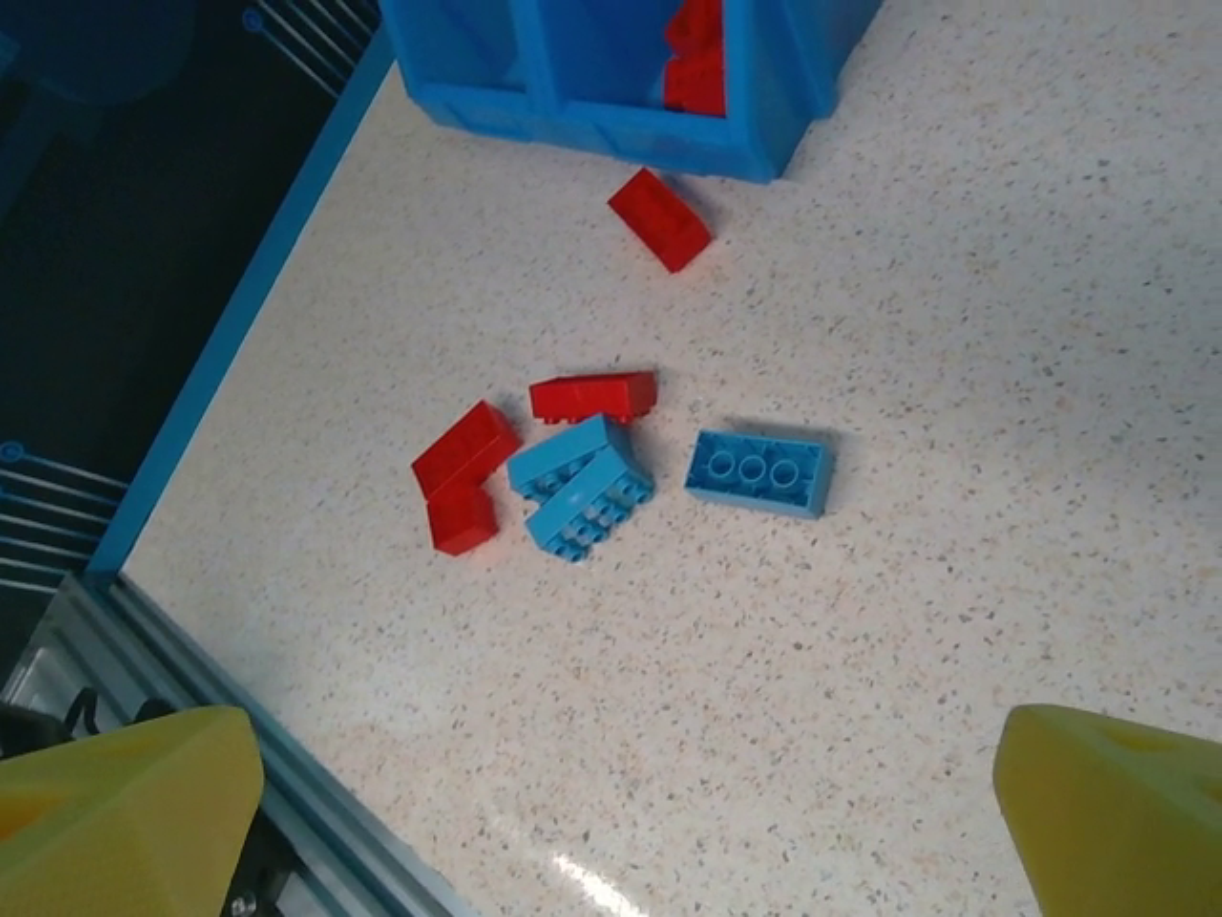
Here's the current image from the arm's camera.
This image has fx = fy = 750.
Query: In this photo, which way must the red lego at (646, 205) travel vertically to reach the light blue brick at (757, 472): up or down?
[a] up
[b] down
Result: b
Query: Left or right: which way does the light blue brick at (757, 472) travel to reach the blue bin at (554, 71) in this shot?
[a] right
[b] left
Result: b
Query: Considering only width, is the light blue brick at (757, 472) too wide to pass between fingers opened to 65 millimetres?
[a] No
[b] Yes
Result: a
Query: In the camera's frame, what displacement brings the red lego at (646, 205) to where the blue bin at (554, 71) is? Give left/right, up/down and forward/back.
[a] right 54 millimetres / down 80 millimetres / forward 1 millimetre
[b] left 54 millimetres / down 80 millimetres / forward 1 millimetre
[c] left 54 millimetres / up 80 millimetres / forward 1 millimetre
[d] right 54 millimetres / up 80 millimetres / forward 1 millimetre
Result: c
